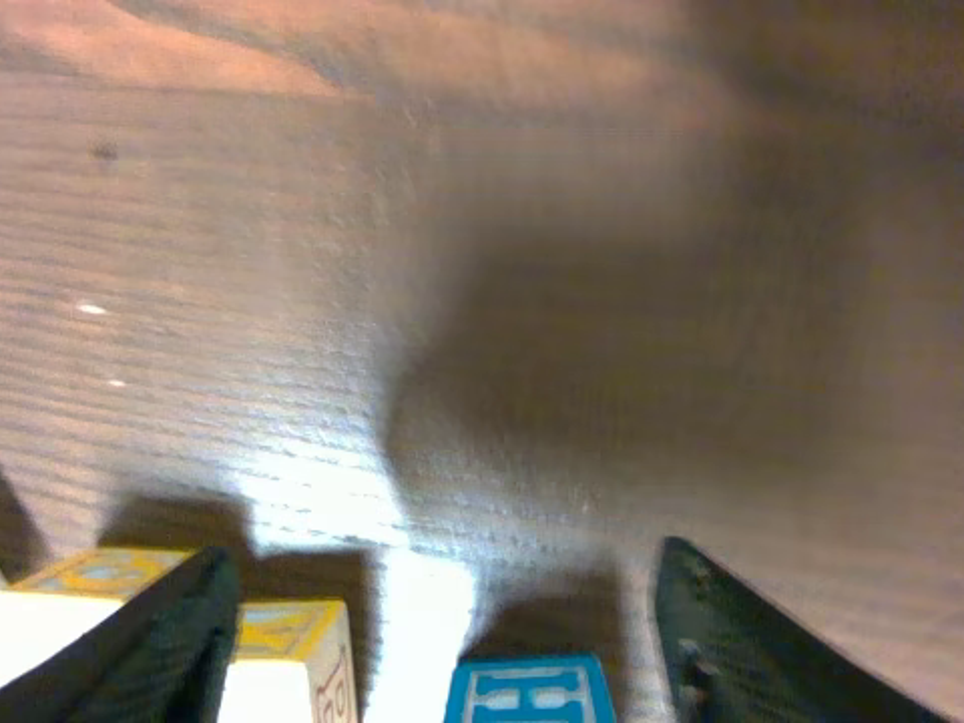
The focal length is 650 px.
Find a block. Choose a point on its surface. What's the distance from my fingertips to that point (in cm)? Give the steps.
Where the fingertips would meet: pixel (432, 598), depth ≈ 9.5 cm
Block: pixel (517, 689), depth ≈ 12.3 cm
Forward = object depth - fingertip depth = 12.3 - 9.5 = 2.8 cm
Right of the fingertips ≈ 1.6 cm
Down from the fingertips ≈ 2.8 cm
Straight-line distance = √(forward² + right² + down²) = √(2.8² + 1.6² + 2.8²) = 4.3 cm
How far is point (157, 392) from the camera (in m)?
0.145
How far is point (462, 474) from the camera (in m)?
0.136
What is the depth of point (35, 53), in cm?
14.9
